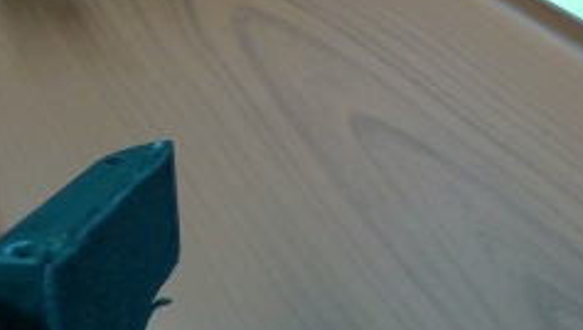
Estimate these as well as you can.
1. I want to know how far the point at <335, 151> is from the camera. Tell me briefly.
Depth: 21.9 centimetres.
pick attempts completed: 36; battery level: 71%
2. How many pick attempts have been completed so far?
So far, 36 pick attempts have been completed.
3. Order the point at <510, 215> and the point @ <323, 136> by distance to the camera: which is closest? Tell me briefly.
I'd say the point at <510, 215>.
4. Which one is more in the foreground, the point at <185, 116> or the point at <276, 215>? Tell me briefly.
The point at <276, 215>, I think.
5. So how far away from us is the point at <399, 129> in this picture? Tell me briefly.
It's 22.1 centimetres away.
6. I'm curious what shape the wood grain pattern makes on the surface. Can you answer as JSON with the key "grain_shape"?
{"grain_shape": "long, nested pointed arches with streaky lines alongside"}
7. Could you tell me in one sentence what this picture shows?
A dark teal gripper finger reaches in from the lower left over a brown wood-grain surface that has nothing else on it, with a small bright patch in the top right corner.
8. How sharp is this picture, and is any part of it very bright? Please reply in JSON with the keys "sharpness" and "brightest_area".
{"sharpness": "somewhat soft and blurry", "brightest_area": "top right corner"}
